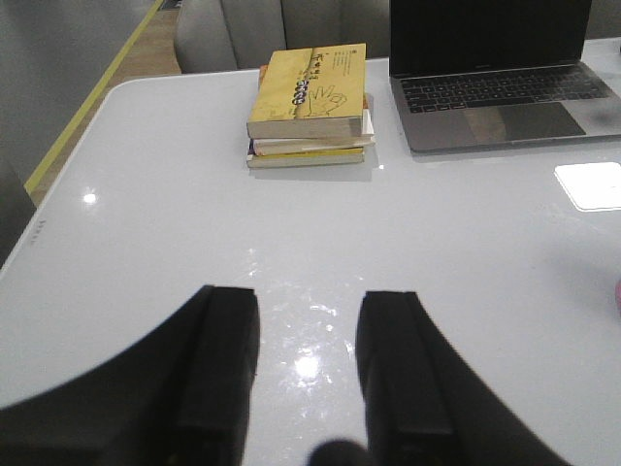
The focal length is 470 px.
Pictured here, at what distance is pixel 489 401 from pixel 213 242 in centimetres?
47.3

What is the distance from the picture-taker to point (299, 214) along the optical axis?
0.553m

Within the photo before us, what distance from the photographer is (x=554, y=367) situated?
15.30 inches

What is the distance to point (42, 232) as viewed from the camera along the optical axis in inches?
22.22

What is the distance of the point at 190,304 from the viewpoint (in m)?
0.103

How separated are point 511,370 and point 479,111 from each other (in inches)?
15.57

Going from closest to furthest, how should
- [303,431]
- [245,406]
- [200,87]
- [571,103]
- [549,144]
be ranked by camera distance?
[245,406]
[303,431]
[549,144]
[571,103]
[200,87]

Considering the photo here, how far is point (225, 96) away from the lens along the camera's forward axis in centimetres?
78.6

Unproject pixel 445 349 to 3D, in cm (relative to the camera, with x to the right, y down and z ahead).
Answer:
(2.6, 2.7, 9.2)

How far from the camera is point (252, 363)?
0.096 meters

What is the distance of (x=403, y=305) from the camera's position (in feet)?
0.352

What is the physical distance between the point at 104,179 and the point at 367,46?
2.132 feet

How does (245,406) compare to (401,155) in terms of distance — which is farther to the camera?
(401,155)

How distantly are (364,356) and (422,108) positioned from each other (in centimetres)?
63.5

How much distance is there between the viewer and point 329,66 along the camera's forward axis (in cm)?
68.7

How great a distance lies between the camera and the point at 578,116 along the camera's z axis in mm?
638

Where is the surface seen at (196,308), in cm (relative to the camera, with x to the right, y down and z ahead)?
(-2.4, 2.1, 10.2)

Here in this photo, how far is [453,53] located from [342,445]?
610 mm

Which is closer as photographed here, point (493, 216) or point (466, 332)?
point (466, 332)

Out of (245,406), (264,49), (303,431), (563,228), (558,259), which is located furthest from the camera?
(264,49)

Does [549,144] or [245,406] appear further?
[549,144]

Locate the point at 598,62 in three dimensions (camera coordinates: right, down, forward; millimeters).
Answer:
(459, -238, 768)
